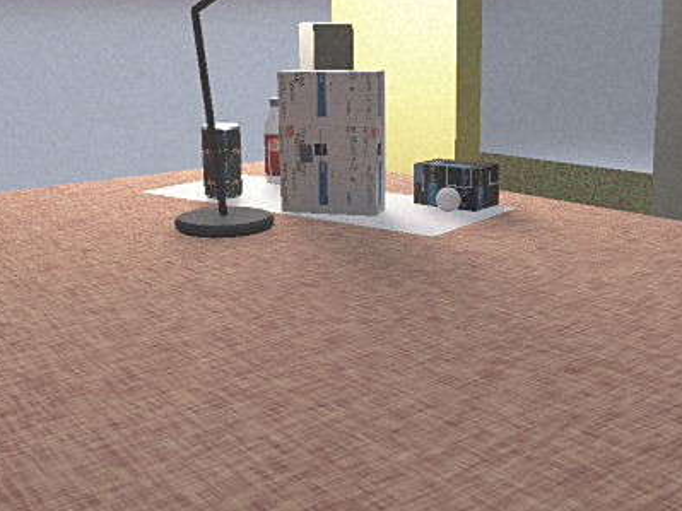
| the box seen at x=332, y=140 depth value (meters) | 1.30 |
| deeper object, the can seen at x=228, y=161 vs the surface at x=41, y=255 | can seen at x=228, y=161 |
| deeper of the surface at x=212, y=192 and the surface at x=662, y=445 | surface at x=212, y=192 |
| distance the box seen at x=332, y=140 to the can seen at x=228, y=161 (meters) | 0.23 |
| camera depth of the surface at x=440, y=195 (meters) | 1.32 |
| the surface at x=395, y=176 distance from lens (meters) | 1.67 |
